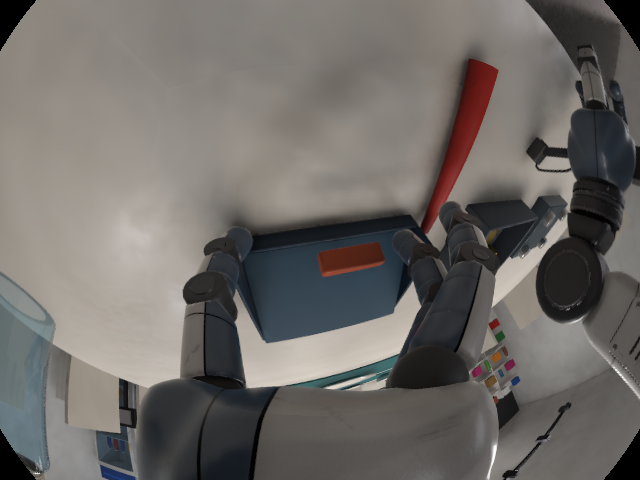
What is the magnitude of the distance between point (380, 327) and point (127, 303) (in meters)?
0.425

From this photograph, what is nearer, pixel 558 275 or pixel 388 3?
pixel 388 3

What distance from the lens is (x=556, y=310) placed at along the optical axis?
0.322ft

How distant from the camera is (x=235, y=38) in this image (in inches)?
2.59

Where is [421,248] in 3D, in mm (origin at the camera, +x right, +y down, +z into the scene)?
(55, 5, 113)

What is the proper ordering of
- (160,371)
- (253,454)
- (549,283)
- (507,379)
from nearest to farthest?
(253,454) → (549,283) → (160,371) → (507,379)

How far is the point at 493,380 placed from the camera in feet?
9.563

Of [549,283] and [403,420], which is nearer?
[403,420]

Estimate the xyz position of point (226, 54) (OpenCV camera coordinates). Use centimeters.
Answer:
(-4.2, -8.4, 7.0)

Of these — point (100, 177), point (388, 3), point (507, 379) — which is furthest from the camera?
point (507, 379)

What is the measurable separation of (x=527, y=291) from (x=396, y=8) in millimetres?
2260

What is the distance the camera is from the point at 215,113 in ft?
0.296

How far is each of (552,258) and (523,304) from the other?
214.4 centimetres

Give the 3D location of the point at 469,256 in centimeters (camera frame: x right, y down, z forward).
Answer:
(5.3, 0.6, 6.7)

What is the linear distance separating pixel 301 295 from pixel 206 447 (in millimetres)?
165

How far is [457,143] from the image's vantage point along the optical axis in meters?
0.124

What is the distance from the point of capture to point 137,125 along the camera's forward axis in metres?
0.077

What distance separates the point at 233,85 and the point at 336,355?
0.563 m

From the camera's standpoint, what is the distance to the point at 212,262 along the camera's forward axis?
0.102 m

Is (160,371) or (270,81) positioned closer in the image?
(270,81)

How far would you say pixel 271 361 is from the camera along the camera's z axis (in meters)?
0.416

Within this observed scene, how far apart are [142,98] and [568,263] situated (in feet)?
0.956

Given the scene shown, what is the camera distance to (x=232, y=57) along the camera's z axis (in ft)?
0.238
